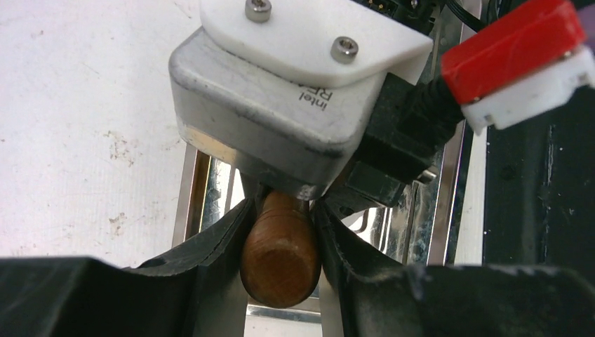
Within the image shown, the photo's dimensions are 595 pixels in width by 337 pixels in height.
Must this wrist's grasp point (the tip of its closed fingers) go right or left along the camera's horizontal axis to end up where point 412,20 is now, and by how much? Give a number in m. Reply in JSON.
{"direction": "right", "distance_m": 0.057}

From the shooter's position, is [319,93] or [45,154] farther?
[45,154]

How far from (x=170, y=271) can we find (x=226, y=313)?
0.120ft

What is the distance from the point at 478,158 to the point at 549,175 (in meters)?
0.074

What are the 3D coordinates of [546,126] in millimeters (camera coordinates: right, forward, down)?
(247, 296, -46)

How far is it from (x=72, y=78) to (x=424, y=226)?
0.358 m

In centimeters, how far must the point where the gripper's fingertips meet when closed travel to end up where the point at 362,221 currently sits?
16.1

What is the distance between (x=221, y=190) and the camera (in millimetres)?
284

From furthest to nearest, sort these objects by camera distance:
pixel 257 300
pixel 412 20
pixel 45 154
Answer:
pixel 45 154 → pixel 412 20 → pixel 257 300

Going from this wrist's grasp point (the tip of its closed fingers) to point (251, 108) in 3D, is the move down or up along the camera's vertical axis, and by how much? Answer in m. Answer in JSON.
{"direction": "up", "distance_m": 0.029}

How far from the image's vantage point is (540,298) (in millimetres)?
31

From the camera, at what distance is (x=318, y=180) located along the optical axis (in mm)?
69

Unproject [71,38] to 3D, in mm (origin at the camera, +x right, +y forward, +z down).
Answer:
(-207, 277, -123)

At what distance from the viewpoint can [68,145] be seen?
0.277 metres

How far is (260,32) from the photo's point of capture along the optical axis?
0.202ft

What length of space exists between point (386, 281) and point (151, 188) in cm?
28.1

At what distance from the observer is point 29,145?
27.6 centimetres

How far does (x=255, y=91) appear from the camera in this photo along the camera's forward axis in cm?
6.1

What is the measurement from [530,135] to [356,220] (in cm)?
19.2

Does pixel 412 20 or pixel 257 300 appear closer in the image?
pixel 257 300

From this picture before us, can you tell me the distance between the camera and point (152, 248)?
282 mm

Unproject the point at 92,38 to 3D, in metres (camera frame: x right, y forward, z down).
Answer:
(-0.188, 0.278, -0.124)

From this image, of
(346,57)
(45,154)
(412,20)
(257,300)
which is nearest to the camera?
(346,57)

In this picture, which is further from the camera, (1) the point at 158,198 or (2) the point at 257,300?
(1) the point at 158,198

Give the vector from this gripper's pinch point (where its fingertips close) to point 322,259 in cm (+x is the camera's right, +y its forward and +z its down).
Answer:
(1.4, -4.5, 1.3)

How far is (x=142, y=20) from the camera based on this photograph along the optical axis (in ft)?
0.918

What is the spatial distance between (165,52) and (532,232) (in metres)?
0.394
